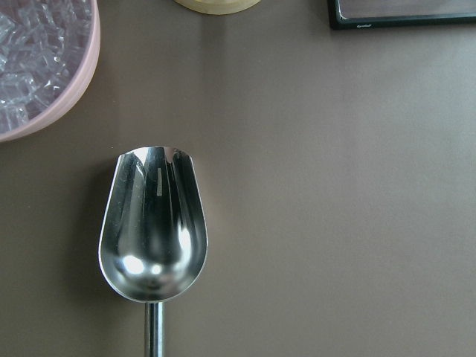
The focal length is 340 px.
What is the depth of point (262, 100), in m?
0.37
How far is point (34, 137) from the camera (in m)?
0.35
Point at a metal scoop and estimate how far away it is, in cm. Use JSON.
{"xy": [152, 230], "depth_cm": 33.1}
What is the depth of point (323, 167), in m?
0.37
